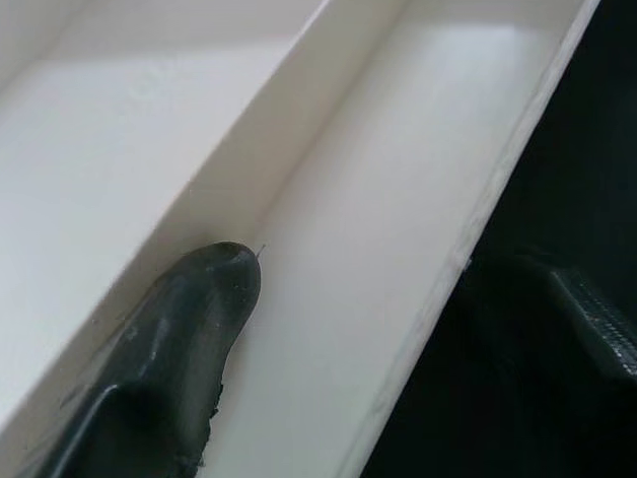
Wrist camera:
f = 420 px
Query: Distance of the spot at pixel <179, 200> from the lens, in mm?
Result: 86 millimetres.
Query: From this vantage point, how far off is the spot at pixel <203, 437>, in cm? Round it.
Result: 7 centimetres.
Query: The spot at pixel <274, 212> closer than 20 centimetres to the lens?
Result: Yes.
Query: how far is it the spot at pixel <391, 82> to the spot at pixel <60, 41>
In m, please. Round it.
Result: 0.16 metres.
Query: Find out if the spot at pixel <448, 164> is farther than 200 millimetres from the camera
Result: No.
